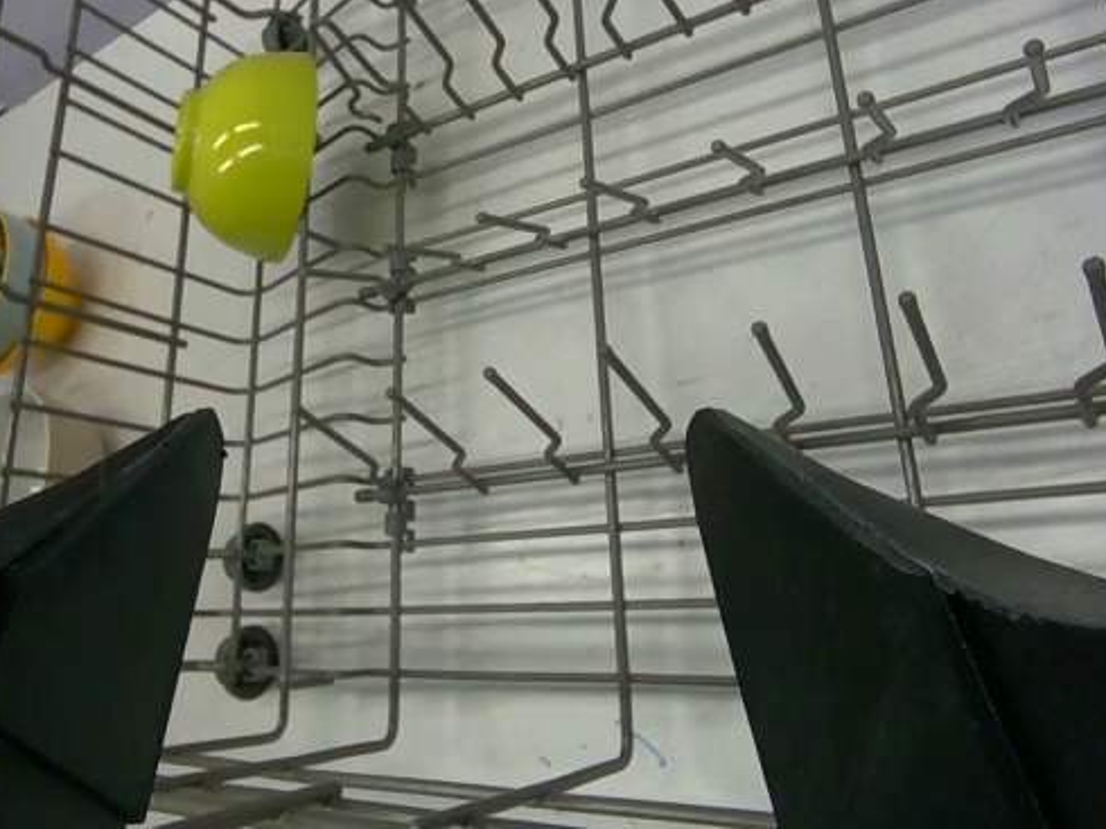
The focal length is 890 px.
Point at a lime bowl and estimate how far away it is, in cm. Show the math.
Location: (249, 152)
Edges: (230, 247), (258, 53)
Apparent size = √((258 − 230)² + (247 − 53)²) = 196 px
Real size ≈ 9.8 cm
Depth = focal length × real size ÷ apparent size = 890 × 9.8 ÷ 196 = 44.5 cm
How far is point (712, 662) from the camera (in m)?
0.335
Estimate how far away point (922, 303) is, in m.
0.323
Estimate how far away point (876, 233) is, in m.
0.342
